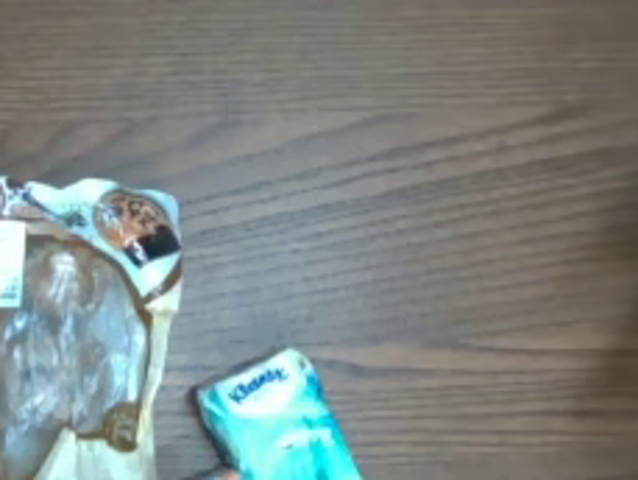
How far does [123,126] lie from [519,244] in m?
0.21

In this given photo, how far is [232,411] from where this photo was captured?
1.339ft

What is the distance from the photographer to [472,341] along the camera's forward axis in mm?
478

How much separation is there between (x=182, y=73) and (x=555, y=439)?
0.26 meters

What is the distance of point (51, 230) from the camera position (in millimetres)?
405

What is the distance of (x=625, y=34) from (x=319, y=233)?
206 millimetres

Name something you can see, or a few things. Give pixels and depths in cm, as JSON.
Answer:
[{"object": "teal tissue pack", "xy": [279, 439], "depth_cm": 41.3}]

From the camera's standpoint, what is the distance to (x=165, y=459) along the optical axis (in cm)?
42.6

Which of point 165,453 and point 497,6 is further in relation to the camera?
point 497,6

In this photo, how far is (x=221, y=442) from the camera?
0.41 meters

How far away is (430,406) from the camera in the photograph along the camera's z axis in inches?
18.33

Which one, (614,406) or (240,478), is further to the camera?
(614,406)

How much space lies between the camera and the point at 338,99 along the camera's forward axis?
0.48 meters

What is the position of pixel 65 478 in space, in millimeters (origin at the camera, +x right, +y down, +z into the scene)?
(-112, 105, 382)

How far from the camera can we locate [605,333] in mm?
498

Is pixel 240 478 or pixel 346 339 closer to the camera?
pixel 240 478

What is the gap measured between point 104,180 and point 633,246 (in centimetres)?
27.8

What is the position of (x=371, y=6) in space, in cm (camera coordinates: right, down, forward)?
(2.5, -12.2, 49.9)
